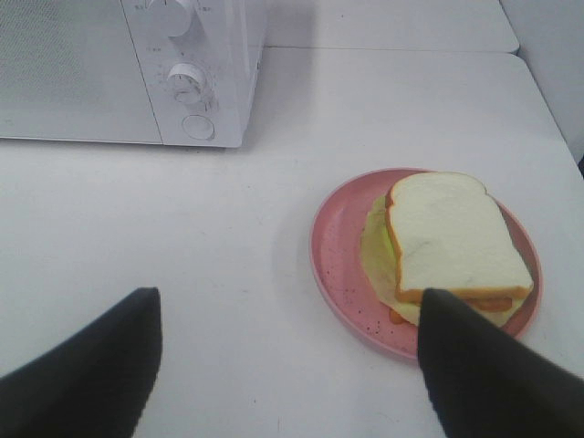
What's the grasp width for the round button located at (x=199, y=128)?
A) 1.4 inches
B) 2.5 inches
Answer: A
